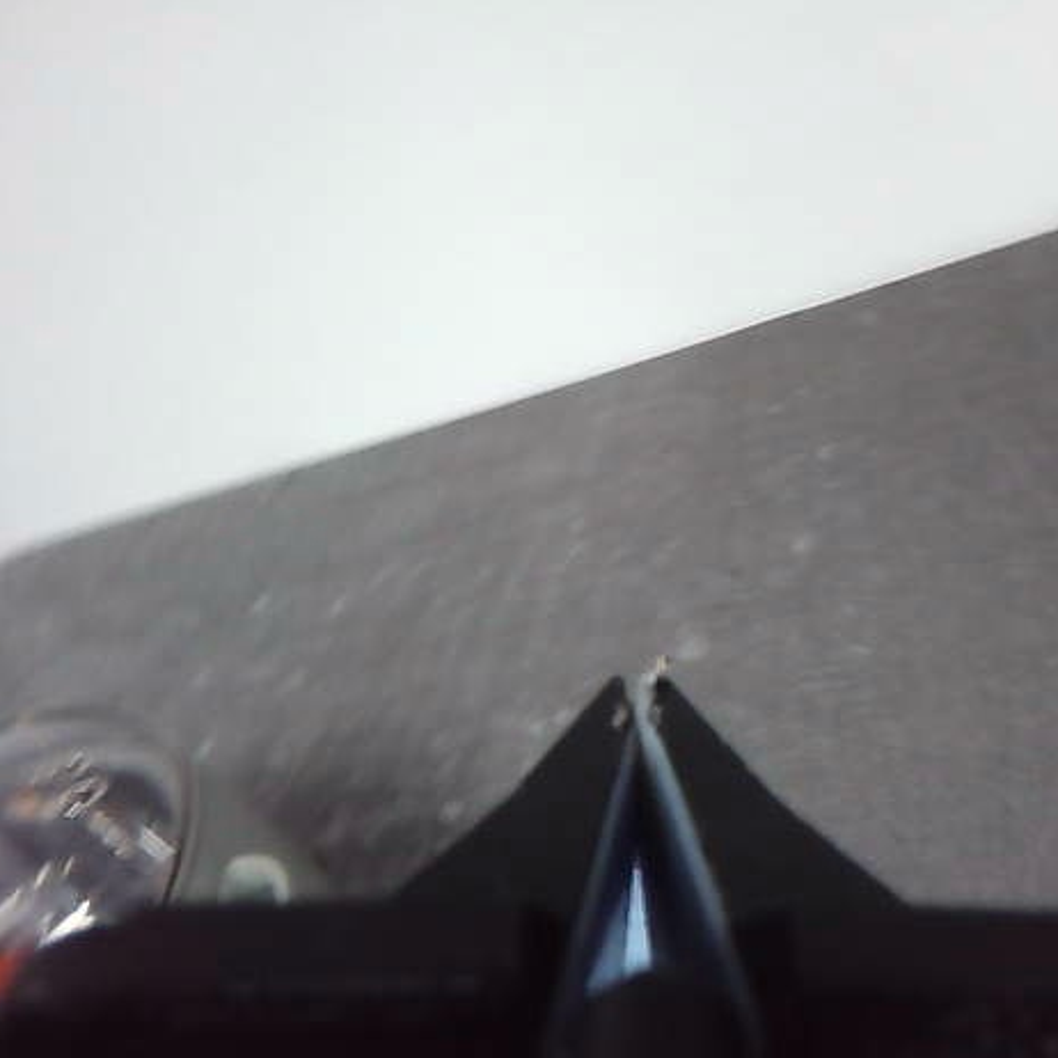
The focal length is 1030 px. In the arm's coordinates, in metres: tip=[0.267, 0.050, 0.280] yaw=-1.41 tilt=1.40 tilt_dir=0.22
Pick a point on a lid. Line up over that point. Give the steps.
Lid: pixel (40, 818)
Going straight down, the gripper lands: below the picture
Error right in the picture ≈ -0.323 m
Error up in the picture ≈ 0.205 m
Picture right, in the arm's axes = (cos(yaw), sin(yaw)) = (cos(-1.41), sin(-1.41)) = (0.160, -0.987)
Picture up, in the arm's axes = (-sin(yaw), cos(yaw)) = (0.987, 0.160)
Move = error right × picture right + error up × picture up = -0.323 × (0.160, -0.987) + 0.205 × (0.987, 0.160) = (0.151, 0.352) m
New position = tip + move = (0.267, 0.050) + (0.151, 0.352) = (0.418, 0.402) m
Length of the move = √(0.151² + 0.352²) = 0.383 m
Lined up already (within 0.02 m)? 0.383 ≥ 0.02, so no
